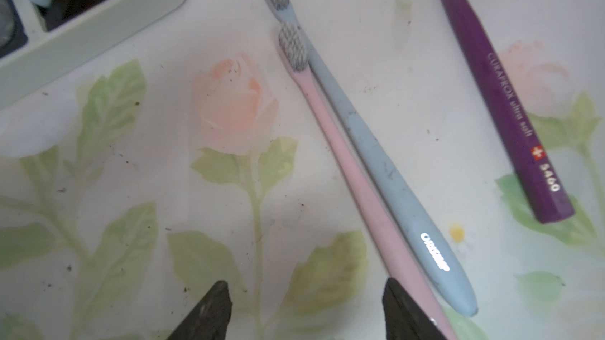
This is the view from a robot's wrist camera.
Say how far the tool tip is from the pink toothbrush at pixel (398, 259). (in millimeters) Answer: about 50 mm
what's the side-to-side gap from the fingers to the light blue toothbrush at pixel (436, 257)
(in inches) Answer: right by 2.4 in
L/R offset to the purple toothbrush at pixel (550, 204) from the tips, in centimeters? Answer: right by 11.4 cm
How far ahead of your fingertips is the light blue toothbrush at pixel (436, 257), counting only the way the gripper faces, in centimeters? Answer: about 2.0 cm
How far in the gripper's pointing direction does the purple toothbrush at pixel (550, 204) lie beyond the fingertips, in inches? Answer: about 1.2 in
